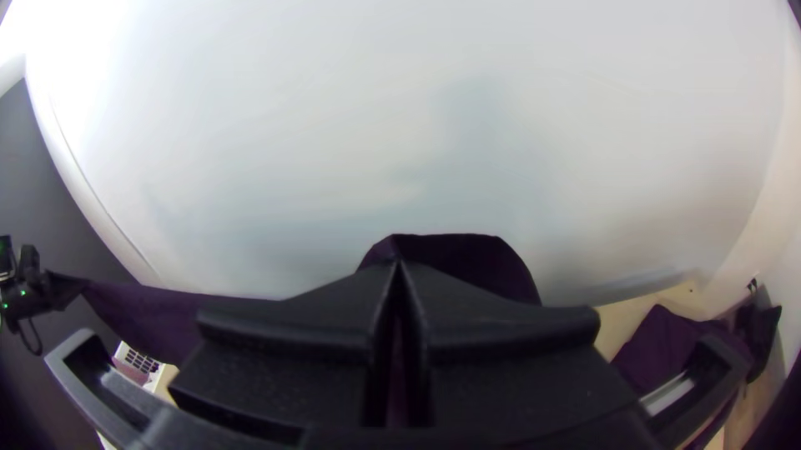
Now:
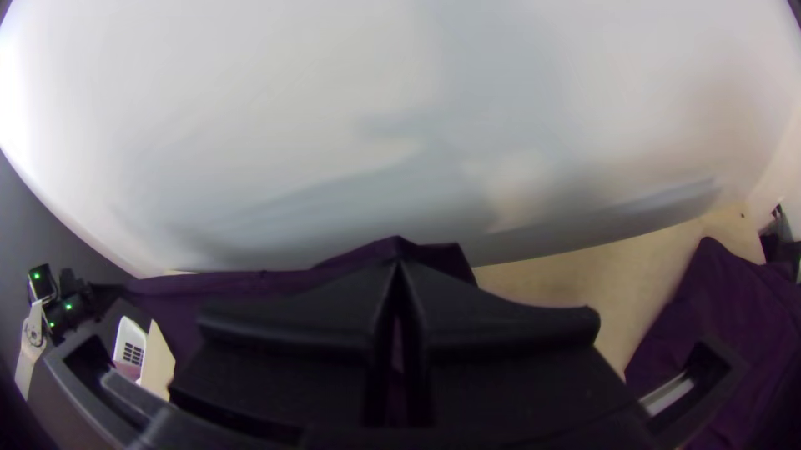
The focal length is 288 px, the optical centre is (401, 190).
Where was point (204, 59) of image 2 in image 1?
[376, 164]
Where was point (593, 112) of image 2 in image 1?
[592, 230]
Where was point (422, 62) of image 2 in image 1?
[510, 200]
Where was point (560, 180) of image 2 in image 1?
[566, 267]
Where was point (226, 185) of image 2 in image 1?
[340, 244]
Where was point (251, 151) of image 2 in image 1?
[380, 227]
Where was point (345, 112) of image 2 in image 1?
[459, 218]
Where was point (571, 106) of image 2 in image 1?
[580, 226]
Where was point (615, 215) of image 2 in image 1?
[600, 291]
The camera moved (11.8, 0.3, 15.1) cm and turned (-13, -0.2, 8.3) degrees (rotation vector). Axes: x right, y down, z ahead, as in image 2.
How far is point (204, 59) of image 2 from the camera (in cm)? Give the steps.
Match in image 1: (376, 164)
Lens distortion: too large to triangulate
Depth by eye ≈ 16.8 cm
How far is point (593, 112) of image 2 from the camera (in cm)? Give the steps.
Match in image 1: (592, 230)
Lens distortion: too large to triangulate
Depth by eye ≈ 19.4 cm
